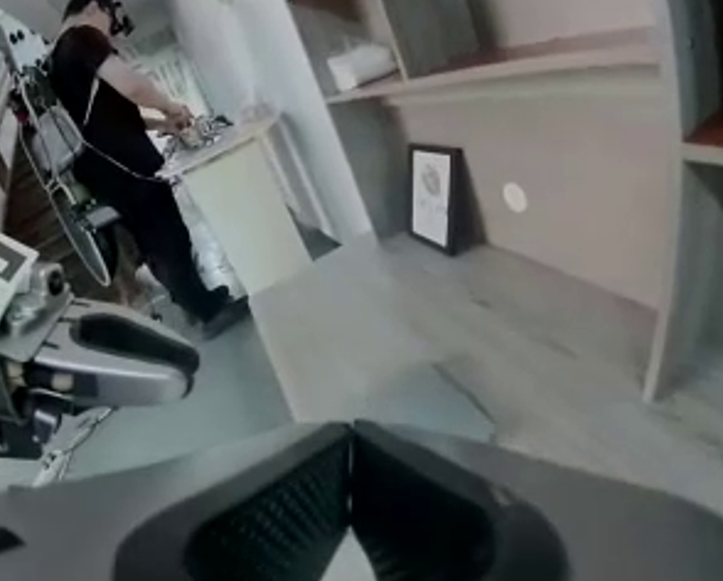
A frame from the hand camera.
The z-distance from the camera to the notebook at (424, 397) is 45.9 centimeters.
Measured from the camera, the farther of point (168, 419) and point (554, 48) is point (168, 419).
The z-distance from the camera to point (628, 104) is 31.2 centimeters.
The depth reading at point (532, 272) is 57.8 centimeters.
